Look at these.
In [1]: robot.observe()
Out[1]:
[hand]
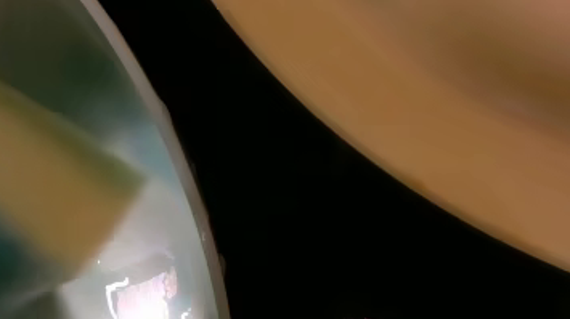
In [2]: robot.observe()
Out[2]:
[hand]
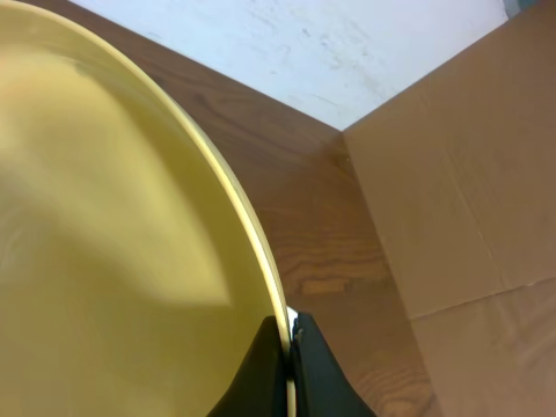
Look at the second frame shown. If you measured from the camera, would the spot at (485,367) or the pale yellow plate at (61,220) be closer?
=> The pale yellow plate at (61,220)
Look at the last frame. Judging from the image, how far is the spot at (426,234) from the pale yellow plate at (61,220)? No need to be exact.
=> 596 millimeters
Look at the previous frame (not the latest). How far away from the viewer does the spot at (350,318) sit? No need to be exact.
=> 91 millimeters
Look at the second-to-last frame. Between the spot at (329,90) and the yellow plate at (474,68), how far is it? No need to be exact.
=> 19 millimeters
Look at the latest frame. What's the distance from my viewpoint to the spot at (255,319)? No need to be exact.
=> 102 millimeters
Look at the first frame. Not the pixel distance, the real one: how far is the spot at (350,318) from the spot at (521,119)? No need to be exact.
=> 42 millimeters
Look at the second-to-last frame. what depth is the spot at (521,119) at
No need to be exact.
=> 72 millimeters
